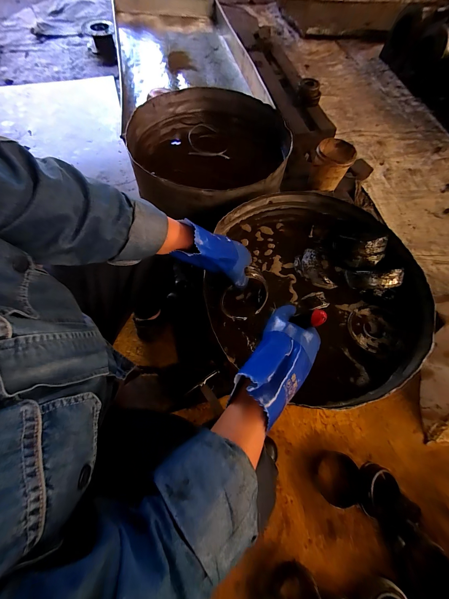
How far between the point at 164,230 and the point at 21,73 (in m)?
1.75

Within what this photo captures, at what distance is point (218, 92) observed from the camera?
31.84 inches

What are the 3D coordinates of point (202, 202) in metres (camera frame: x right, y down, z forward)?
(-0.062, -0.272, 0.660)

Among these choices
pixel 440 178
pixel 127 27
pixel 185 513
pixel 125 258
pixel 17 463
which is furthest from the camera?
pixel 127 27

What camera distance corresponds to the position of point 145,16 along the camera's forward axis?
128.0cm

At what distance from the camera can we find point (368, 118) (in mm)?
1158

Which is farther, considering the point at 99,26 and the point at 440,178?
the point at 99,26

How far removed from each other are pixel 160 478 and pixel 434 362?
2.864 feet

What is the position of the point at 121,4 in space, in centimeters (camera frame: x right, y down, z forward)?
(-55.0, -158.3, 125.8)

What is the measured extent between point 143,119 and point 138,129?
3.5 centimetres

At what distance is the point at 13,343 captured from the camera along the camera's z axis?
0.20m

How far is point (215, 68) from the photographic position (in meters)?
1.18

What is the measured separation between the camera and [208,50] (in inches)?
48.01

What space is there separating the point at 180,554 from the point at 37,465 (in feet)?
0.41

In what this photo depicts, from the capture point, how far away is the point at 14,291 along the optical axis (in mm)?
235

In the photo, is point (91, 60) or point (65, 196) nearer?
point (65, 196)

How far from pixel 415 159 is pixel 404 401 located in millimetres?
1089

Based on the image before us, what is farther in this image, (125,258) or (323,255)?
(323,255)

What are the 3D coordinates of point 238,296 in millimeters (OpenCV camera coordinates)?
(34, -8, 570)

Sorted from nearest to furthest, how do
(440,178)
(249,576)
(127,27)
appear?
(249,576), (440,178), (127,27)

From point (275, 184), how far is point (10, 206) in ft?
2.13

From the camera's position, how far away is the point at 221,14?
1.25 metres

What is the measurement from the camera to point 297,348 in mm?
301
